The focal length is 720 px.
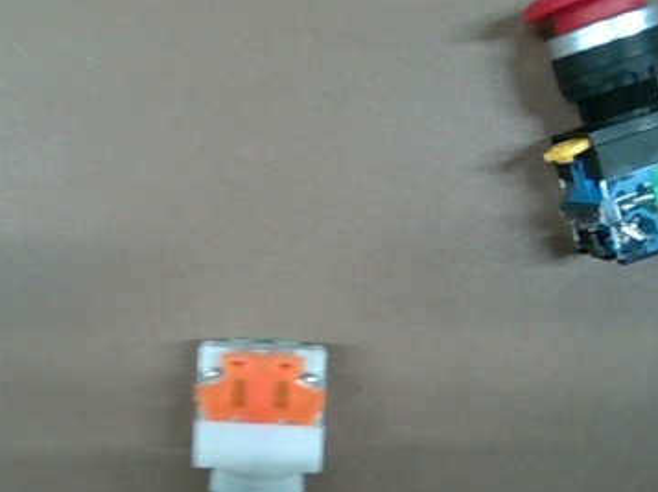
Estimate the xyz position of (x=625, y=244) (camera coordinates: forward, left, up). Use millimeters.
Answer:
(205, -81, 0)

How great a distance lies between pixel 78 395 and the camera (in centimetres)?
22.4

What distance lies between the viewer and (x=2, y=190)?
22.0 cm

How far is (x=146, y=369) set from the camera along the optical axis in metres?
0.225

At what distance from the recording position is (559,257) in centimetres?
23.3

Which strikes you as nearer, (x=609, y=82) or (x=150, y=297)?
(x=609, y=82)

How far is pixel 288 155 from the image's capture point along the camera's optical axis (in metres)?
0.226

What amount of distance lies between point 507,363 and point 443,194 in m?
0.058

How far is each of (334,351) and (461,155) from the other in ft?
0.239

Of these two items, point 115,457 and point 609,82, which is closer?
point 609,82

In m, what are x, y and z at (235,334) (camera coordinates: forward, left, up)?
(0.227, 0.030, -0.029)

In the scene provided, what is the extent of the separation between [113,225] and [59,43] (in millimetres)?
59

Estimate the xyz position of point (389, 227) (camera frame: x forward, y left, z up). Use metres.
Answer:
(0.229, -0.019, 0.005)

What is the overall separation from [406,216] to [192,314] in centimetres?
7.4

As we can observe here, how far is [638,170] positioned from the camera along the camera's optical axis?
203mm

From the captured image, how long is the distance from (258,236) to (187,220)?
0.076ft

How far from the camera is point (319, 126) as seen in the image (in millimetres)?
226

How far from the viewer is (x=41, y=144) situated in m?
0.220

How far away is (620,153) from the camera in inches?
7.93

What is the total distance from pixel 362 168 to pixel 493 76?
0.158ft
